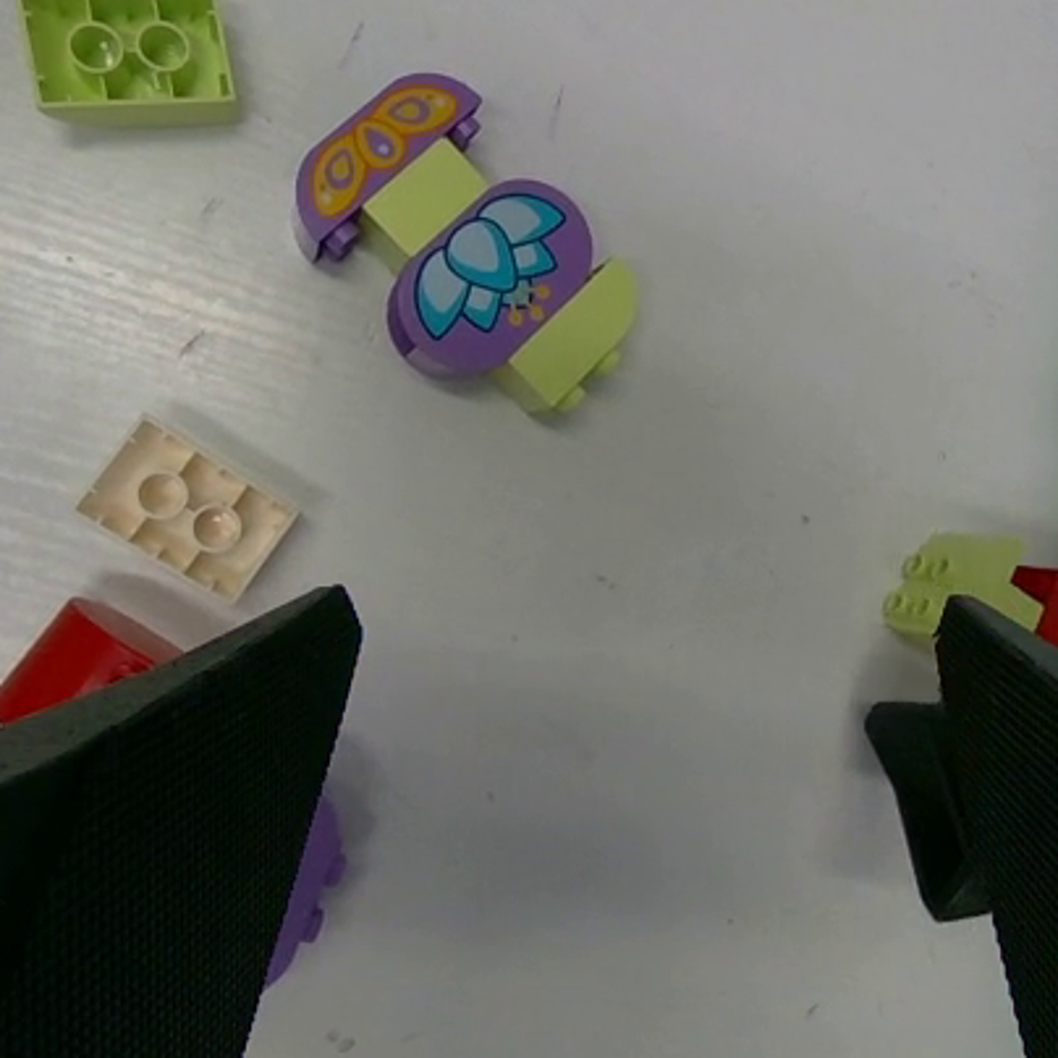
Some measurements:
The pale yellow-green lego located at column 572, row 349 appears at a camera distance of 301 mm.
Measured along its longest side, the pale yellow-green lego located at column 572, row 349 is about 49 mm.
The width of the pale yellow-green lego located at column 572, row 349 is 24 mm.
